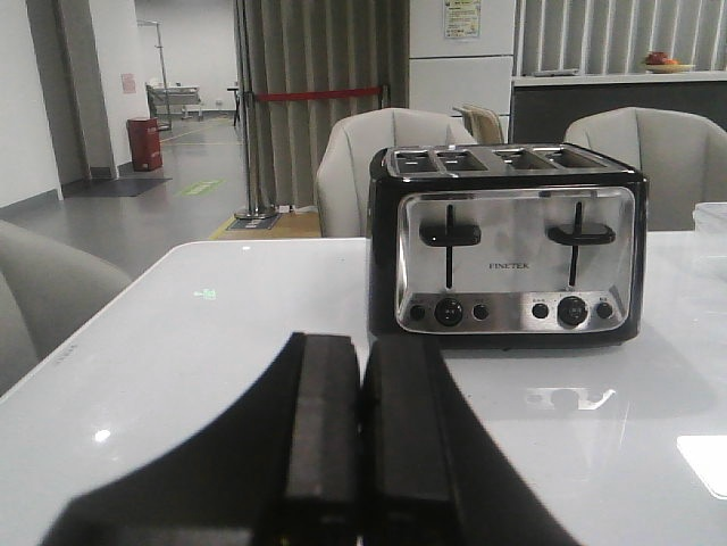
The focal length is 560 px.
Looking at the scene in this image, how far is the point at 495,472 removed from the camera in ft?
0.25

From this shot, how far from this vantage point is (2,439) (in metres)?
0.45

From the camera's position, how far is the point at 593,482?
38.1cm

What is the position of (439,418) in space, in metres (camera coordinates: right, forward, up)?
(0.012, 0.087, -0.026)

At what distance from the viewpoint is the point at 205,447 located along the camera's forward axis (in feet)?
0.24

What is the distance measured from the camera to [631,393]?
0.48 meters

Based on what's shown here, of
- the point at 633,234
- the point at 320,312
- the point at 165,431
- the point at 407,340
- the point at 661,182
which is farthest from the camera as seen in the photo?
the point at 661,182

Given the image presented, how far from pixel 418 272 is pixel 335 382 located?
0.43 meters

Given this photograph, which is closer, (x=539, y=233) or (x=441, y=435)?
(x=441, y=435)

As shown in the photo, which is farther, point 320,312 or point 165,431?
point 320,312

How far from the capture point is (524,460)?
0.40m

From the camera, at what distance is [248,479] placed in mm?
67

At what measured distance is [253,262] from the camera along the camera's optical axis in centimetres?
84.3

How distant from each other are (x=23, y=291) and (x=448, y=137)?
3.804 ft

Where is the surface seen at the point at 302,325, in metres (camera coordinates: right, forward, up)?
(-0.070, 0.629, -0.088)

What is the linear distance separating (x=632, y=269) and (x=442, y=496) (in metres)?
0.51

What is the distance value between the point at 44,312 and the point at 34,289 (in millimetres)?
31

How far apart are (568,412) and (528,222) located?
16.7cm

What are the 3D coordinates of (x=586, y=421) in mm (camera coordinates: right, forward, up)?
(176, 445, -138)

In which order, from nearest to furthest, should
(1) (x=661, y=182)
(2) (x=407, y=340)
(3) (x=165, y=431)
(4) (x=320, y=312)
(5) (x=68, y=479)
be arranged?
(2) (x=407, y=340) < (5) (x=68, y=479) < (3) (x=165, y=431) < (4) (x=320, y=312) < (1) (x=661, y=182)

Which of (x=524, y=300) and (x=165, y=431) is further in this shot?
(x=524, y=300)

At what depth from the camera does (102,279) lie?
0.77 m

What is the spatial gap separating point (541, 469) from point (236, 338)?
340 mm
